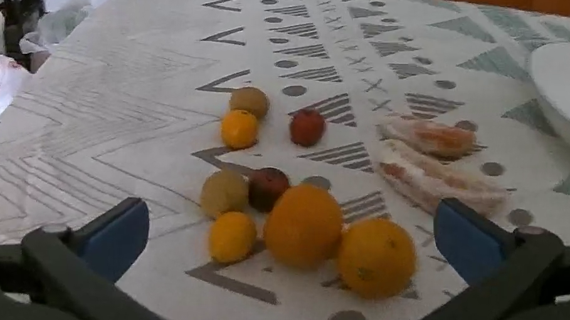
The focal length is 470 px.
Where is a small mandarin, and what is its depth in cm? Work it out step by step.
Location: (234, 236)
Opposite edges: (208, 238), (256, 238)
Size in pixels = 256 - 208 = 48 px
Physical size ~ 2.4 cm
Distance = focal length * physical size / size in pixels = 470 * 2.4 / 48 = 23.5 cm
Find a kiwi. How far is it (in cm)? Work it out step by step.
Location: (248, 99)
Opposite edges: (230, 95), (268, 107)
Size in pixels = sqrt((268 - 230)**2 + (107 - 95)**2) = 40 px
Physical size ~ 2.7 cm
Distance = focal length * physical size / size in pixels = 470 * 2.7 / 40 = 31.7 cm
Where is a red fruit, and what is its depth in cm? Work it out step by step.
Location: (306, 127)
Opposite edges: (307, 108), (307, 147)
Size in pixels = 147 - 108 = 39 px
Physical size ~ 2.6 cm
Distance = focal length * physical size / size in pixels = 470 * 2.6 / 39 = 31.3 cm
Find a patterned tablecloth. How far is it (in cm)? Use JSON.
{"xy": [146, 106], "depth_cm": 33.3}
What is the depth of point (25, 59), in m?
1.539
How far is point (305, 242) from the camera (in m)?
0.214
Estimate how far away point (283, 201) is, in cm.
22.2
